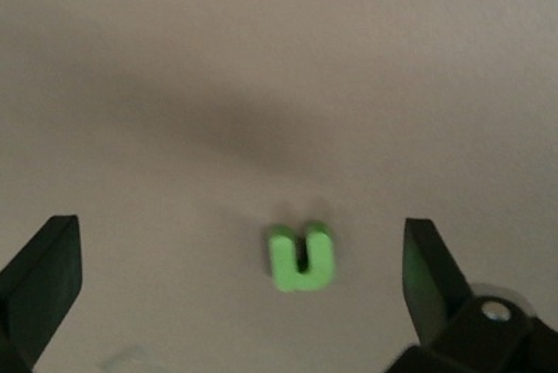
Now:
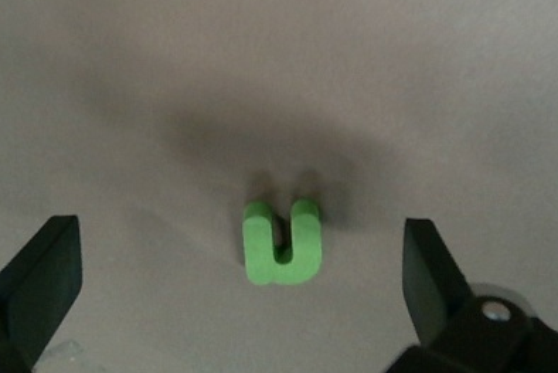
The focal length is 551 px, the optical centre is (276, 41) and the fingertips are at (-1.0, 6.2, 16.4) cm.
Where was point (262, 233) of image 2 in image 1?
[284, 248]
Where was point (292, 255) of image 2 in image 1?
[311, 266]
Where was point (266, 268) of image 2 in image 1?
[290, 277]
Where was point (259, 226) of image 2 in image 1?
[282, 242]
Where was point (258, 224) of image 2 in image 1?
[280, 241]
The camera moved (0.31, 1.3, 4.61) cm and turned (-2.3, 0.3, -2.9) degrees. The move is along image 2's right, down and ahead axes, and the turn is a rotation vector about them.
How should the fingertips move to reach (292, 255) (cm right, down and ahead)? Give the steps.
In image 1: (311, 266)
Lens distortion: small
With the camera's turn undone = (311, 266) rotated by (2.3, -0.3, 2.9) degrees = (297, 242)
Shift in y = 242 - 255 = -13 px
Pixels from centre = 242 - 41 = 201 px
Depth = (focal length * move down - pixels from centre * move ahead) / shift = (551 * 1.3 - 201 * 4.61) / (-13) = (716.3 - 926.61) / (-13) = -210.31 / (-13) = 16.2 cm
Right of the camera = (x - centre x) * depth / focal length = (292 - 276) * 16.2 / 551 = 0.5 cm
Down from the camera = (y - centre y) * depth / focal length = (255 - 41) * 16.2 / 551 = 6.3 cm
Offset = (right, down, depth) - fingertips = (0.5, 6.3, 16.2) - (-1.0, 6.2, 16.4) = (1.5, 0.1, -0.2) cm
Would the fingertips close on that exact spot? yes
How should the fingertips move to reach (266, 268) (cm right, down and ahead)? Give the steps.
In image 1: (290, 277)
Lens distortion: small
With the camera's turn undone = (290, 277) rotated by (2.3, -0.3, 2.9) degrees = (276, 252)
Shift in y = 252 - 268 = -16 px
Pixels from centre = 252 - 41 = 211 px
Depth = (focal length * move down - pixels from centre * move ahead) / shift = (551 * 1.3 - 211 * 4.61) / (-16) = (716.3 - 972.71) / (-16) = -256.41 / (-16) = 16.0 cm
Right of the camera = (x - centre x) * depth / focal length = (266 - 276) * 16.0 / 551 = -0.3 cm
Down from the camera = (y - centre y) * depth / focal length = (268 - 41) * 16.0 / 551 = 6.6 cm
Offset = (right, down, depth) - fingertips = (-0.3, 6.6, 16.0) - (-1.0, 6.2, 16.4) = (0.7, 0.4, -0.4) cm
Would the fingertips close on that exact spot? yes
